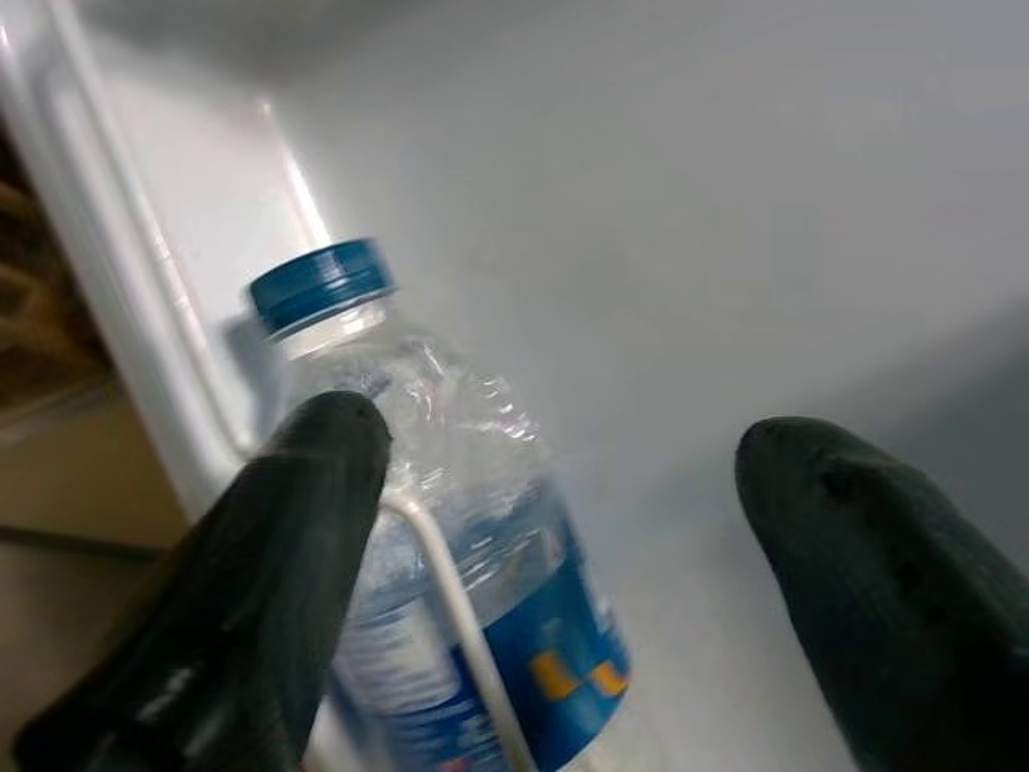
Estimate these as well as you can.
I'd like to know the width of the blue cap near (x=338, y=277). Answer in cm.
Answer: Around 1.4cm.
